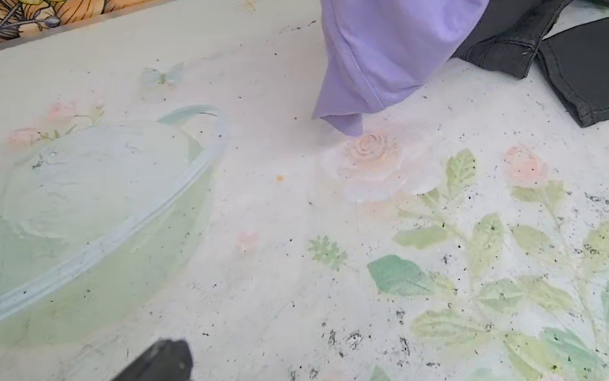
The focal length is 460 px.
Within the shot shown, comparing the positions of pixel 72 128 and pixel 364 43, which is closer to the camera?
pixel 364 43

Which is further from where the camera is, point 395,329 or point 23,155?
point 23,155

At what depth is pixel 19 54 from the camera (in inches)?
22.74

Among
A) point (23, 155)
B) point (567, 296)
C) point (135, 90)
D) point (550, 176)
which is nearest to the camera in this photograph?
point (567, 296)

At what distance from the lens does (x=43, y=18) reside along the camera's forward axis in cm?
61.8

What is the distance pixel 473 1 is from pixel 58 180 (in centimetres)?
38.5

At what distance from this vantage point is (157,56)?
1.828 feet

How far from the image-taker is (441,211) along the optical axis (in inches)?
15.93

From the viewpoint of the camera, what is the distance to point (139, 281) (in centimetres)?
40.9

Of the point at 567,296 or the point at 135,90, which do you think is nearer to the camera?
the point at 567,296

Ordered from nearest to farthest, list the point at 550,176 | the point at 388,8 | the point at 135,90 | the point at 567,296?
the point at 388,8
the point at 567,296
the point at 550,176
the point at 135,90

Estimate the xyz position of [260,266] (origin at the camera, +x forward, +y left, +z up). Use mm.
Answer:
(401, 29, -53)

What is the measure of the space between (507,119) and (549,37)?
12.9 centimetres

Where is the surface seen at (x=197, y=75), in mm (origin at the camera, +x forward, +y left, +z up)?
(534, 110, 119)

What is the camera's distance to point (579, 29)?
0.488 m

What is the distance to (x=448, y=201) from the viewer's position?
1.344 feet

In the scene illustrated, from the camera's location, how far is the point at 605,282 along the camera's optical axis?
0.349 m

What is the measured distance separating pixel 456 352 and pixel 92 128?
15.16 inches

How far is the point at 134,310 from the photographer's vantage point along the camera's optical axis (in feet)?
1.302

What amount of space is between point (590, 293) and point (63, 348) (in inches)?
15.14

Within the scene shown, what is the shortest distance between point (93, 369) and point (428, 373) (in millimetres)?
225

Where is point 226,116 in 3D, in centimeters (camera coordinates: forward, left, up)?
(49.6, 7.3, 7.3)
